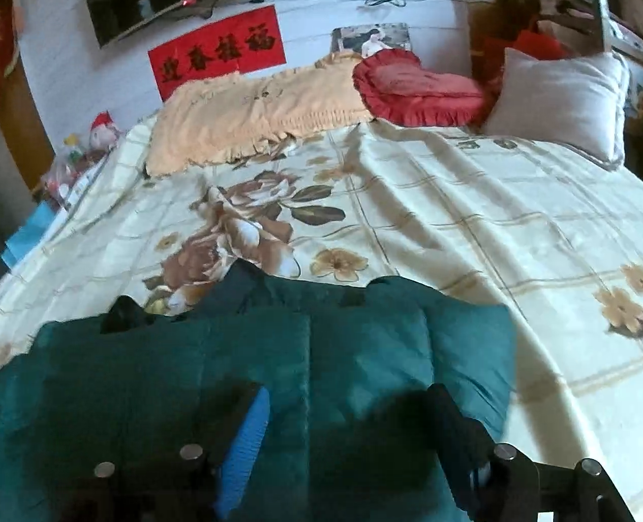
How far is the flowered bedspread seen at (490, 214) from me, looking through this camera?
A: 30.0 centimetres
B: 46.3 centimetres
A
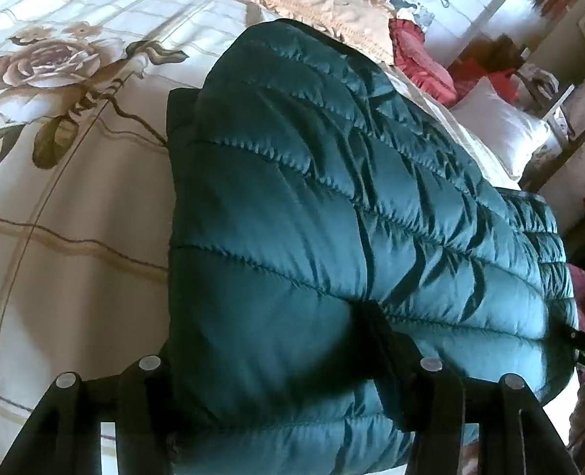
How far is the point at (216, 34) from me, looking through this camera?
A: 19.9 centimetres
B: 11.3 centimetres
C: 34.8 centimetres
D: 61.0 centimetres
C
